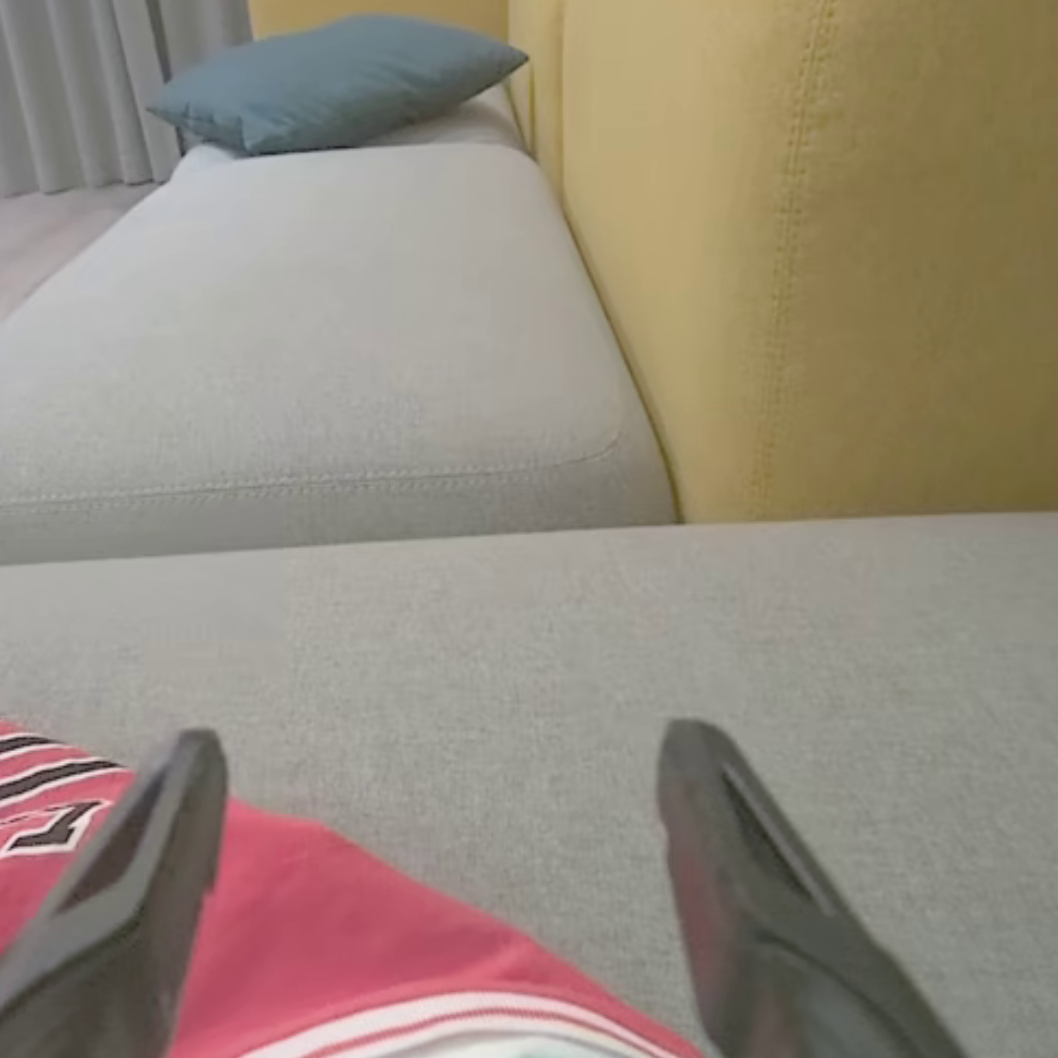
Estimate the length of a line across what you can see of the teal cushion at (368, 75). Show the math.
Actual size ≈ 51.6 cm
Edges: (180, 126), (499, 41)
Size in pixels = √((499 - 180)² + (126 - 41)²) = 330 px
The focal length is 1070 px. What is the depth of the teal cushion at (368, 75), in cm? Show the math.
Distance = focal length · actual size / size in pixels = 1070 · 51.6 / 330 = 167.3 cm
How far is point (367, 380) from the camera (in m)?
0.72
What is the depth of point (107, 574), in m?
0.49
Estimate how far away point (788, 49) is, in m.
0.50
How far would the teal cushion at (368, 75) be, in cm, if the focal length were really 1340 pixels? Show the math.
Distance = focal length · actual size / size in pixels = 1340 · 51.6 / 330 = 209.5 cm
